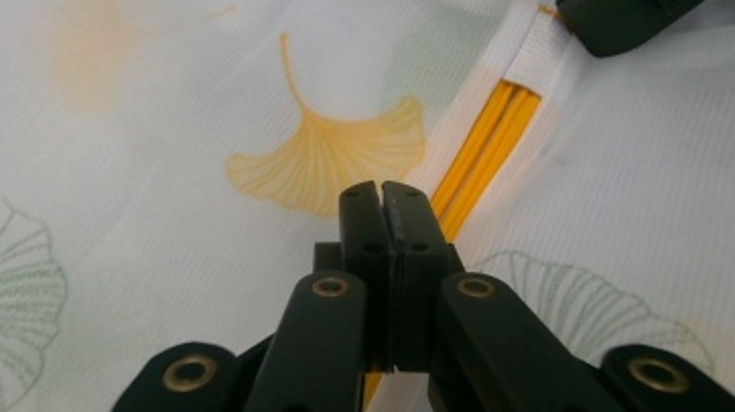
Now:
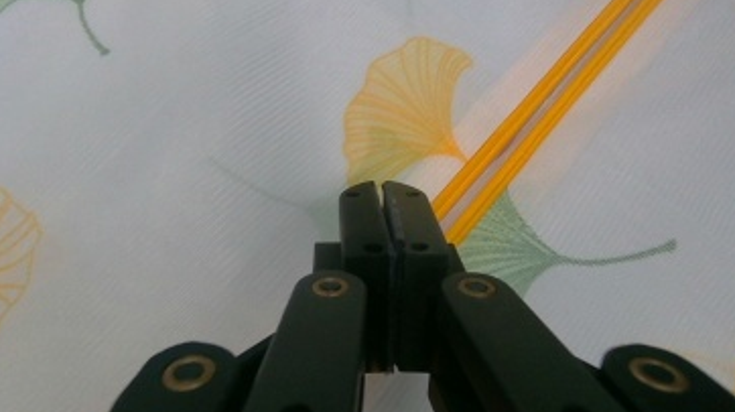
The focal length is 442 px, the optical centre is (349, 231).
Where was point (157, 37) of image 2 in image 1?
out of view
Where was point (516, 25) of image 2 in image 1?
out of view
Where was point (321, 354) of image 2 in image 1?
on the gripper
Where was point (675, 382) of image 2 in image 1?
on the gripper
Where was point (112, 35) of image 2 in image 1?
out of view
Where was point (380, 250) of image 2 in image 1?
on the gripper
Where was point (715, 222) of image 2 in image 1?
out of view
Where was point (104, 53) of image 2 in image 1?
out of view
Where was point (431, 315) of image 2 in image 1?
on the gripper
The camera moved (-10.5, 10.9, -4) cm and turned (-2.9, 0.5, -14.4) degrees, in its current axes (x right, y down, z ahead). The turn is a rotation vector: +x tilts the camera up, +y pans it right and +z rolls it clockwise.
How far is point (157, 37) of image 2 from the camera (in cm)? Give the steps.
Same point in image 1: out of view, so can't triangulate
Depth by eye: about 12.5 cm
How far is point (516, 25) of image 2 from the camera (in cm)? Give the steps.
Same point in image 1: out of view, so can't triangulate
Depth by eye: about 13.5 cm
